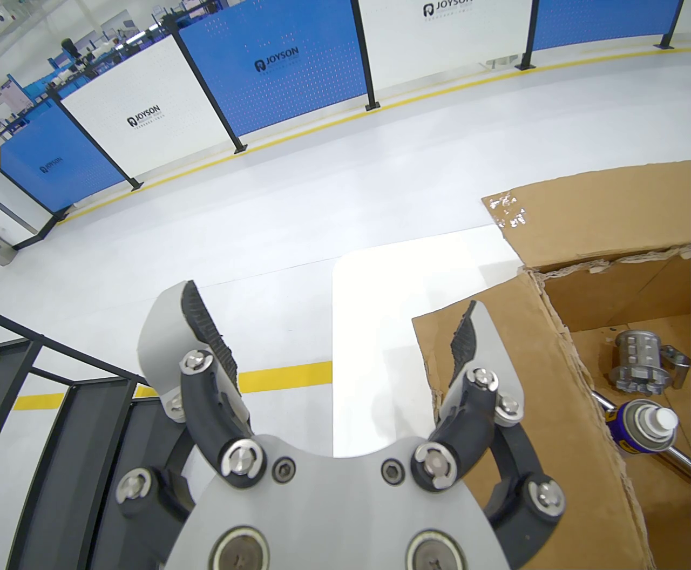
need distance the black rack at x=60, y=432 to the surface at x=433, y=378
Use m. Just the number.
Answer: 1.37
Estimate depth: the black rack at x=60, y=432. Use m. Just the number.
Answer: 0.88
For the surface at x=305, y=115 and the surface at x=530, y=302, how much farther from the camera is the first (m)? Just the number.
Answer: 2.33
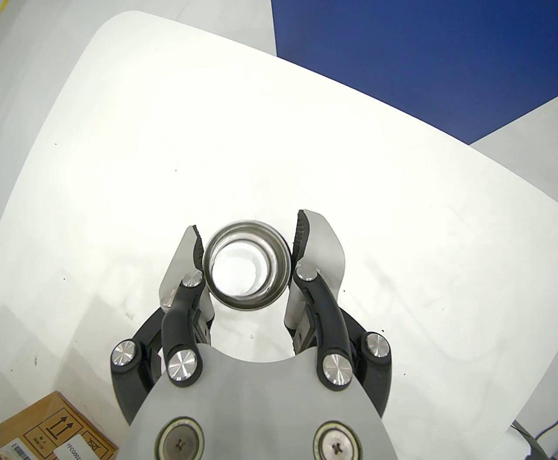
need distance the surface at x=192, y=14 to the surface at x=62, y=30
Use m. Just the number.
Answer: 0.87
Estimate depth: the surface at x=192, y=14. Use m. Just the number.
Answer: 0.99
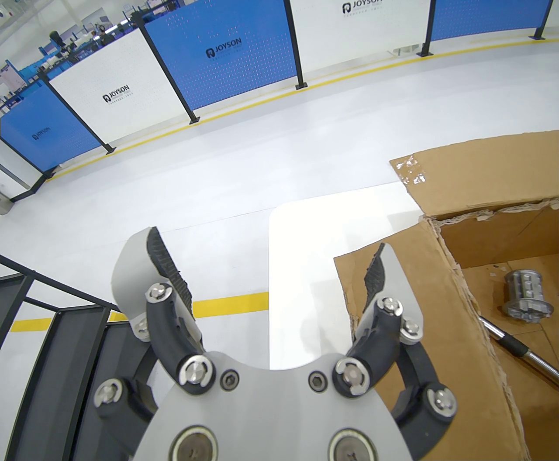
need distance the dark rack at x=56, y=349 to the surface at x=112, y=183
Use m. Just the number.
Answer: 2.01
Estimate depth: the dark rack at x=56, y=349. Use m. Just the number.
Answer: 0.87
